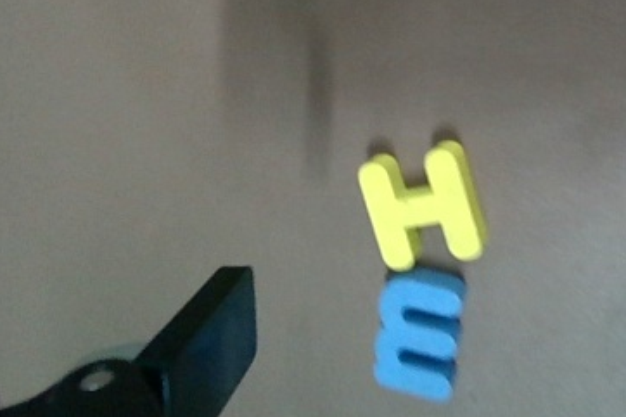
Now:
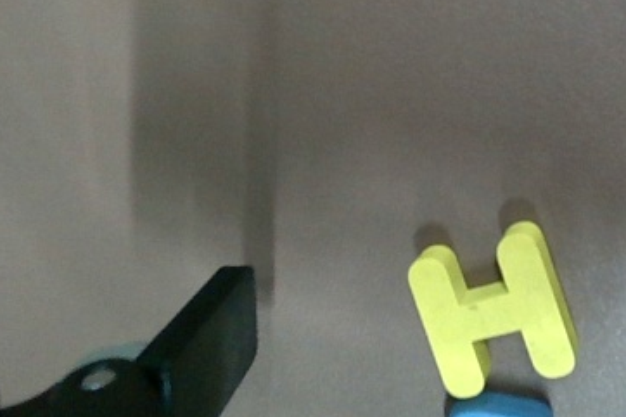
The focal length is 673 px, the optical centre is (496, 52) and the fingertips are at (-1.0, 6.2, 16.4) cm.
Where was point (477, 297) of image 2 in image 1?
[409, 195]
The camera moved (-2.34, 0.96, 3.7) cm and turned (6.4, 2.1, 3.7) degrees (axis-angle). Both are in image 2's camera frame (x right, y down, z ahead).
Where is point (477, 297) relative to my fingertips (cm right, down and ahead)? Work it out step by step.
In image 1: (409, 195)
Lens distortion: small
Without the rotation = (409, 195) rotated by (-6.4, -2.1, -3.7) degrees = (393, 283)
Parallax in x = 393 - 477 = -84 px
Pixels from centre = 393 - 496 = -103 px
Depth = (focal length * move right - pixels from centre * move ahead) / parallax = (673 * (-2.34) - (-103) * 3.7) / (-84) = (-1574.82 - (-381.1)) / (-84) = -1193.72 / (-84) = 14.2 cm
Right of the camera = (x - centre x) * depth / focal length = (477 - 496) * 14.2 / 673 = -0.4 cm
Down from the camera = (y - centre y) * depth / focal length = (297 - 52) * 14.2 / 673 = 5.2 cm
Offset = (right, down, depth) - fingertips = (-0.4, 5.2, 14.2) - (-1.0, 6.2, 16.4) = (0.6, -1.0, -2.2) cm
Is that point where the fingertips would close? maybe
